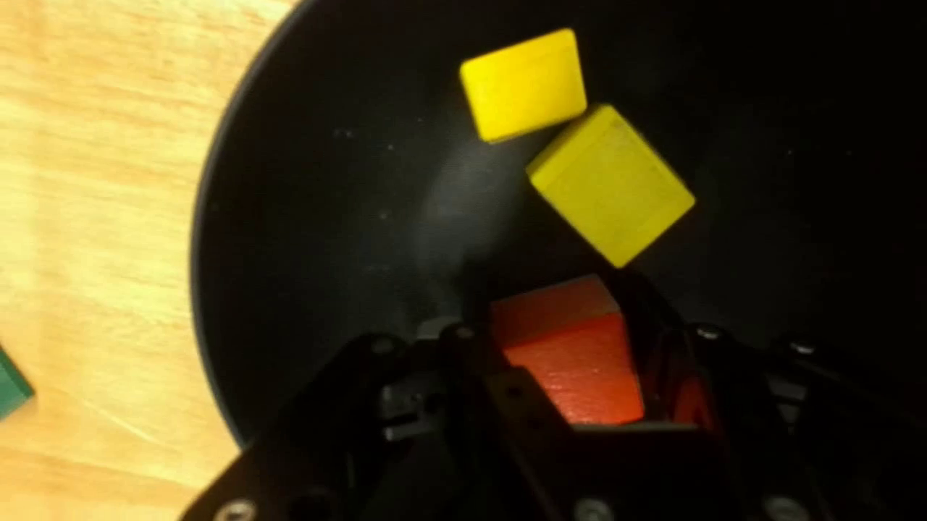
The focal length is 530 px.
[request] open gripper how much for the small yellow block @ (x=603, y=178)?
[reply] 3.8 cm
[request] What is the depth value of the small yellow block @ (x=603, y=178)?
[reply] 13.7 cm
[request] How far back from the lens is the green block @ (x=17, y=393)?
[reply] 19.5 cm
